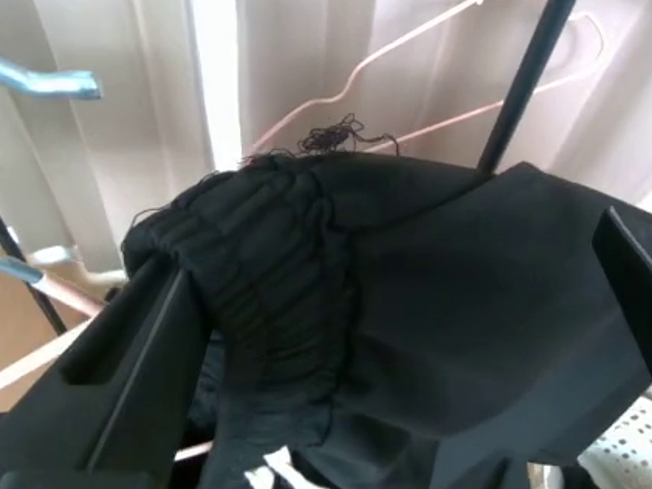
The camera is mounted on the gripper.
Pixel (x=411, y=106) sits 28.1in from the camera.
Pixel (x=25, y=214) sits 51.9in from the camera.
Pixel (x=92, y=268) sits 56.2in from the camera.
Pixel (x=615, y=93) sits 23.6in from the camera.
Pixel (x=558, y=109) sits 25.8in from the camera.
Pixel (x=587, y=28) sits 22.1in from the camera.
